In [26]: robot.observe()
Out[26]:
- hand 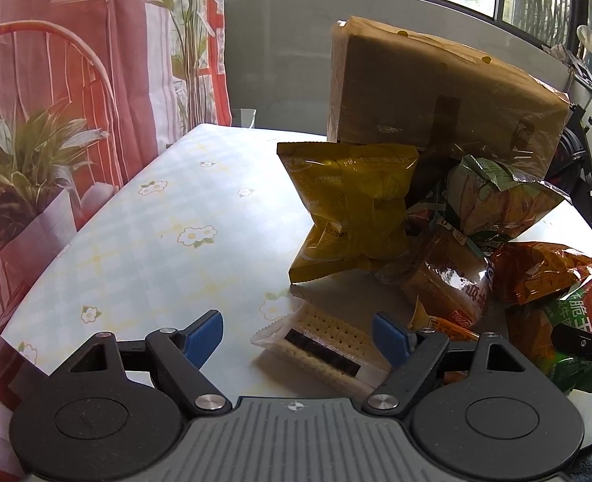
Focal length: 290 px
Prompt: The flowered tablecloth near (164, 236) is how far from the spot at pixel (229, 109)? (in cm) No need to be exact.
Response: 67 centimetres

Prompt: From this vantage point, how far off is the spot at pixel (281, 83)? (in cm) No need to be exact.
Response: 137 centimetres

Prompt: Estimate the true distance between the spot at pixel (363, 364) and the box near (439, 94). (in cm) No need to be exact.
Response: 26 centimetres

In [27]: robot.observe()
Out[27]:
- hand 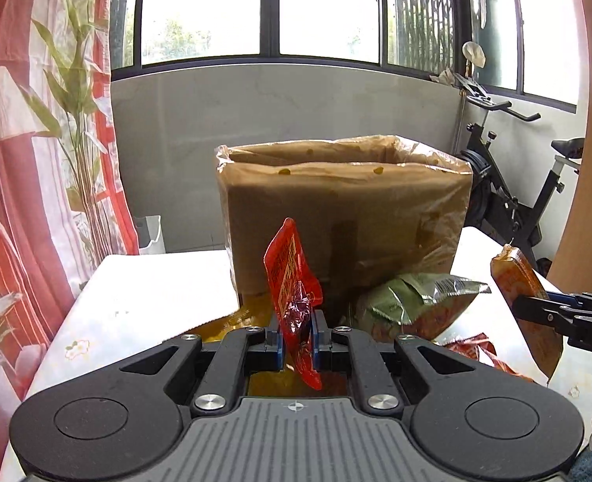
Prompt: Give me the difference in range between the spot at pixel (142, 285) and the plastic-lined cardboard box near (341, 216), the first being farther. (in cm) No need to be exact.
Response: 19 centimetres

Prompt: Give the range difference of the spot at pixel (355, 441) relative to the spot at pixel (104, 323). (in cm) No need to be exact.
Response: -33 centimetres

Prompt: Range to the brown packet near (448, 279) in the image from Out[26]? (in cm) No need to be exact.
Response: 22 centimetres

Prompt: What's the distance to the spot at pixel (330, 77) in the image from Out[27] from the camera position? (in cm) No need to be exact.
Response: 142 centimetres

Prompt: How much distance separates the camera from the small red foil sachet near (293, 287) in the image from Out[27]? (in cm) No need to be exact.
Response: 13 centimetres

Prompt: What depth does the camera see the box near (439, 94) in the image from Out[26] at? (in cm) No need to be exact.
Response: 24 centimetres

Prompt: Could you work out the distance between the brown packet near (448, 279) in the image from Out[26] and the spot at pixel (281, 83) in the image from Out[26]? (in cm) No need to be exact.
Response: 145 centimetres

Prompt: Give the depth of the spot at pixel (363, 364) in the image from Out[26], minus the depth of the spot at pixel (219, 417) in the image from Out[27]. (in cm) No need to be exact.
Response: 15 centimetres

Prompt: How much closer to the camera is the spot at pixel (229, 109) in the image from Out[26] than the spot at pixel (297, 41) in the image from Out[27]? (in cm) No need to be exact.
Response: 57 centimetres

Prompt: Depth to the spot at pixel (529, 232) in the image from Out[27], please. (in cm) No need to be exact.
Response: 118 centimetres

